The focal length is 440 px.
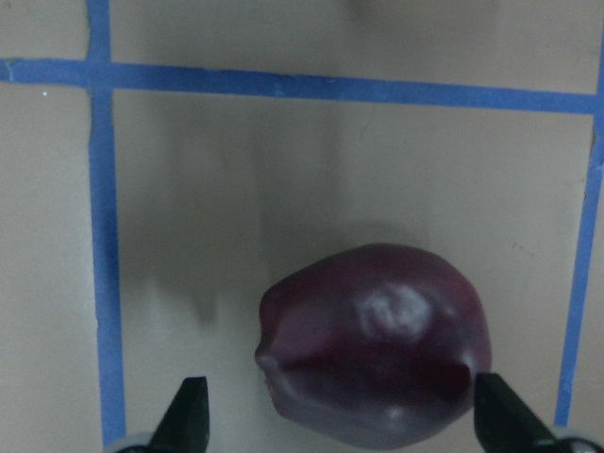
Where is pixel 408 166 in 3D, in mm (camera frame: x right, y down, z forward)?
(48, -29, 205)

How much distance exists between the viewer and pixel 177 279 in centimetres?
19.1

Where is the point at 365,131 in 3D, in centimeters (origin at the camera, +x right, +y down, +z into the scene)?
(2.8, -4.4, 19.8)

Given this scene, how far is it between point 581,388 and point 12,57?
1.066 ft

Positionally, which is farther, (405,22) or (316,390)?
(405,22)

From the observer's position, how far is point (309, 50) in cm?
18.6

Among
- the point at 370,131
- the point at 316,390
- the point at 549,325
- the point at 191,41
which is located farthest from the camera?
the point at 549,325

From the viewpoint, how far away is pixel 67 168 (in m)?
0.174

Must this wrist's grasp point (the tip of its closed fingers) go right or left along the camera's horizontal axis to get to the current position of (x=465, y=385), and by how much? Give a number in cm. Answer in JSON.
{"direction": "right", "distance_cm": 4.6}

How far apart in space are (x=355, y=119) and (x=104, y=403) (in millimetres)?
168

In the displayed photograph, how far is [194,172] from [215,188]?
0.036 feet

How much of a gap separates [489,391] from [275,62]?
14.7 centimetres

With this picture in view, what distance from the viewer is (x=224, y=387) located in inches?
8.03

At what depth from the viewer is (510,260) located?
0.226 m

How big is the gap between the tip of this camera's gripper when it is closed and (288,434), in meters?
0.073

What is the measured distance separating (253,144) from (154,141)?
4.0 centimetres

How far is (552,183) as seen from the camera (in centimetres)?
22.4

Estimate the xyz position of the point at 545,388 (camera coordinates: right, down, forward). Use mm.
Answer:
(136, 90, 246)

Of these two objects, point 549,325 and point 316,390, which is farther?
point 549,325

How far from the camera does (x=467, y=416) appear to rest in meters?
0.238

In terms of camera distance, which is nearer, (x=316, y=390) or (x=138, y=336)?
(x=316, y=390)

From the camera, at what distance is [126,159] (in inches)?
7.01

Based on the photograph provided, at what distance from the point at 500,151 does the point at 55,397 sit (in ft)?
0.762

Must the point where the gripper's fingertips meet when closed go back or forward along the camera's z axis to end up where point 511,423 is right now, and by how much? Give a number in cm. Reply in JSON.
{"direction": "back", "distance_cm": 4.2}

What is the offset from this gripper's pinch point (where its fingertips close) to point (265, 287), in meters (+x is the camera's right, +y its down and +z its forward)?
(-0.030, -0.030, 0.040)

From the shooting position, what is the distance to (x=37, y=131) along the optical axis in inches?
6.67

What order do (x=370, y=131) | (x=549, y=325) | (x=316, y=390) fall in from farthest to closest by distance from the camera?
(x=549, y=325) → (x=370, y=131) → (x=316, y=390)
